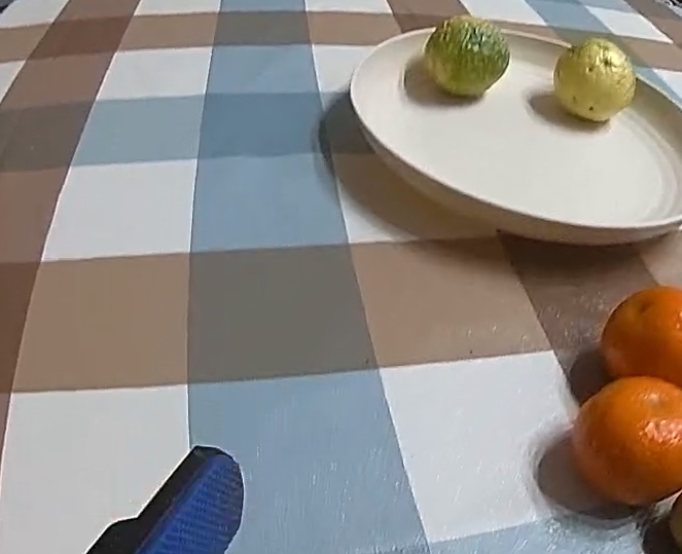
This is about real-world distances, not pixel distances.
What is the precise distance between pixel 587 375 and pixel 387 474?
8.6cm

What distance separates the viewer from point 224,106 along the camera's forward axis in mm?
337

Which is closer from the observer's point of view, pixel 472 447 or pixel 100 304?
pixel 472 447

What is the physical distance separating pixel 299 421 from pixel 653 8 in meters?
0.594

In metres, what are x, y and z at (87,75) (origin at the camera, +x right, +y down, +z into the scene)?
(-0.163, -0.120, 0.359)

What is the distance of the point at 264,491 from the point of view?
0.598ft

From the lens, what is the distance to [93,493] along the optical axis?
0.177 metres

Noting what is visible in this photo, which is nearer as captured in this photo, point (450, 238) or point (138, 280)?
point (138, 280)

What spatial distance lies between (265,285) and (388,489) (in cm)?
9.5

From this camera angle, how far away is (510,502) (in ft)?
0.594

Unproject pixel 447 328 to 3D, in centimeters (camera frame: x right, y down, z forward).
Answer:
(3.9, 1.9, 23.3)

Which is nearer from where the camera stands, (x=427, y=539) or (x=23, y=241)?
(x=427, y=539)

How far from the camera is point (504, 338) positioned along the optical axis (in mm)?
230

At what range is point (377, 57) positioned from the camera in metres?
0.339

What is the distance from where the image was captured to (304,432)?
0.198 meters

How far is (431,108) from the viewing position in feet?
1.118

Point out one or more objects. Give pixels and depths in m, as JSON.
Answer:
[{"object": "cream plate", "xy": [542, 181], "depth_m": 0.301}, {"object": "yellow citrus", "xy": [596, 78], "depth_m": 0.321}, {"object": "green citrus", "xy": [467, 56], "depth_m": 0.326}]

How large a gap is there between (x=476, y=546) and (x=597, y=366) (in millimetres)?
89
